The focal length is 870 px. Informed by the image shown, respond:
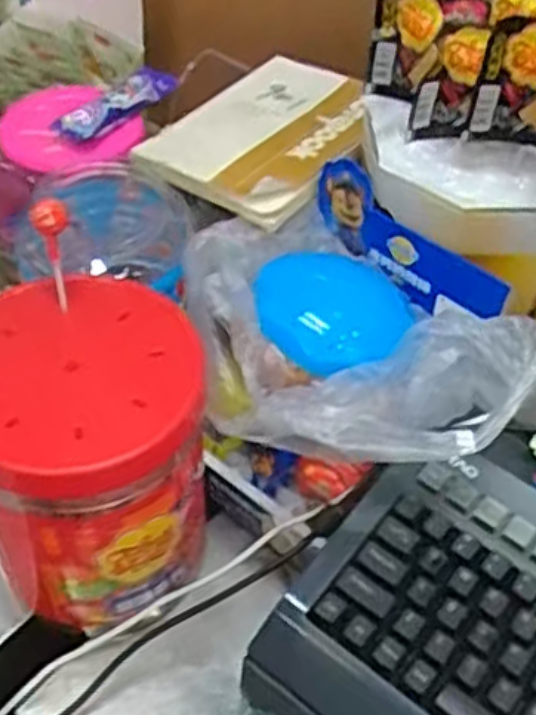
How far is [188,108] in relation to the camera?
75.3 cm

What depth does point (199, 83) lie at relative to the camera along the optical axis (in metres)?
0.756

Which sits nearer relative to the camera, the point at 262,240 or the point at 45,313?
the point at 45,313

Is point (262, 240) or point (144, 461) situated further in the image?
point (262, 240)

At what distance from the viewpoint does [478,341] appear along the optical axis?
0.484 meters

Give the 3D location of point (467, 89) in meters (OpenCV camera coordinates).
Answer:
(0.119, -0.160, 0.520)

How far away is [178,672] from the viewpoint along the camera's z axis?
58.3 cm

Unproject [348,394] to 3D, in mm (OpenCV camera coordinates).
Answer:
(45, 21, 486)

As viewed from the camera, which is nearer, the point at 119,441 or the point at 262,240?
the point at 119,441

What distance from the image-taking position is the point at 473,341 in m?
0.486

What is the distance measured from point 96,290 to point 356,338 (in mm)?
174

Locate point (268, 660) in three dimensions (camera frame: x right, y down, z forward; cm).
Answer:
(0.0, 16.5, 47.5)

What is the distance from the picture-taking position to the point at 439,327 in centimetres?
49.0

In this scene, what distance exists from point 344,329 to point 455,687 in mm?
237

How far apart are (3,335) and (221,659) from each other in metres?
0.260

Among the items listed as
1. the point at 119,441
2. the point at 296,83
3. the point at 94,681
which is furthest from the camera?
the point at 296,83

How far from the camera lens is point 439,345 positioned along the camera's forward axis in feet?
1.689

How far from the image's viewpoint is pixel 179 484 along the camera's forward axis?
20.09 inches

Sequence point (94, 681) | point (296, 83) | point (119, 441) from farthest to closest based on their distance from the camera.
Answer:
point (296, 83) > point (94, 681) > point (119, 441)

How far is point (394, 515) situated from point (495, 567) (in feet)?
0.202

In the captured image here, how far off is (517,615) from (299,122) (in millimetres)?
414

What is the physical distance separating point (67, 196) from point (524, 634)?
426 millimetres

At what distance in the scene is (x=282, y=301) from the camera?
593 mm
